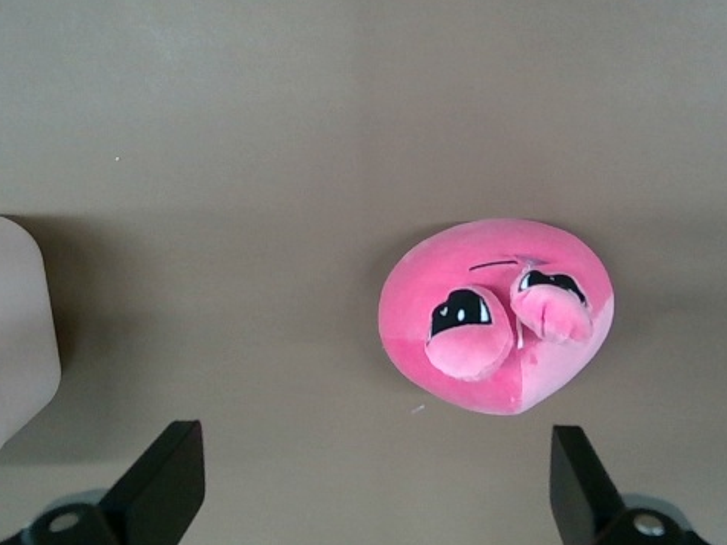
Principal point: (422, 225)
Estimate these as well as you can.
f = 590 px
Q: Give the toy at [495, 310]'s location relative to the fingertip point as (x, y, z) in inches; axes follow the camera with x right, y down, z forward.
A: [2.2, -0.2, 8.1]
